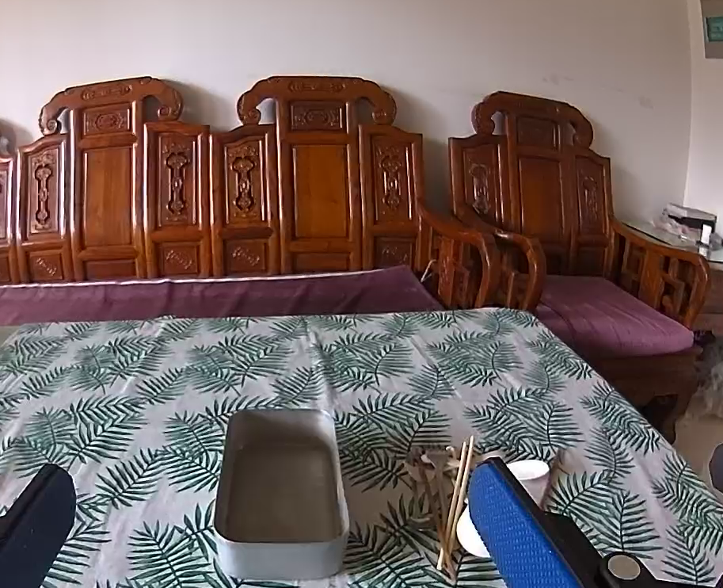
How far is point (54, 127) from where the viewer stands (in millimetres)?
1342

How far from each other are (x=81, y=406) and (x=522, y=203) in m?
1.523

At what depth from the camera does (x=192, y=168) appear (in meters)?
1.458

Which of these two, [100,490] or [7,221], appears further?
[7,221]

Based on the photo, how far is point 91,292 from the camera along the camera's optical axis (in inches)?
51.16

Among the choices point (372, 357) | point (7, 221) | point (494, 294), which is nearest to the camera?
point (372, 357)

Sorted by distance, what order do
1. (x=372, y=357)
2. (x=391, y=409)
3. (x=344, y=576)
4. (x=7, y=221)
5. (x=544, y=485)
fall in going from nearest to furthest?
(x=344, y=576)
(x=544, y=485)
(x=391, y=409)
(x=372, y=357)
(x=7, y=221)

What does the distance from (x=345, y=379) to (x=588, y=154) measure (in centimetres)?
148.1

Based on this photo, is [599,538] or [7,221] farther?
[7,221]

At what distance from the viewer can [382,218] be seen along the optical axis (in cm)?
158.4

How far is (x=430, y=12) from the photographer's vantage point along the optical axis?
1.491 metres

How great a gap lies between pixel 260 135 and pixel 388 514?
1304mm

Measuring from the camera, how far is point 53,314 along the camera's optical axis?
1.136 m

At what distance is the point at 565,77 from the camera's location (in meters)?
1.634

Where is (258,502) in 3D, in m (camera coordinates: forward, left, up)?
(0.469, 0.103, -0.218)

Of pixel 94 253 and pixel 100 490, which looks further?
pixel 94 253

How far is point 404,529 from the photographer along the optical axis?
452 millimetres

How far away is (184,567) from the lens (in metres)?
0.375

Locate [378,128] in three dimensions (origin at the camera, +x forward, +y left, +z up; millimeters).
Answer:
(1541, -68, 540)

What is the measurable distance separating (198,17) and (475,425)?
147.5 centimetres

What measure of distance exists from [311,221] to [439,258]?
16.93 inches

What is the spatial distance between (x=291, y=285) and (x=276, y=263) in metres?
0.165

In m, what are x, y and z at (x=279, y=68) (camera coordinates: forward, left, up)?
(1.472, 0.241, 0.747)
